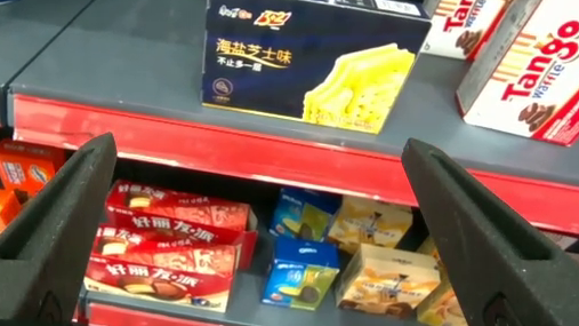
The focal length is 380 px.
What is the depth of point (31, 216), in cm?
8.1
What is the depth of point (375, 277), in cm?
48.8
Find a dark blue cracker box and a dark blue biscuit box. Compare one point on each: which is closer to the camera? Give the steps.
Dark blue cracker box: at (304, 267), depth ≈ 47.7 cm
Dark blue biscuit box: at (312, 48), depth ≈ 24.7 cm
Compare the depths: 24.7 < 47.7
Closer: dark blue biscuit box
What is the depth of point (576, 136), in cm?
30.7
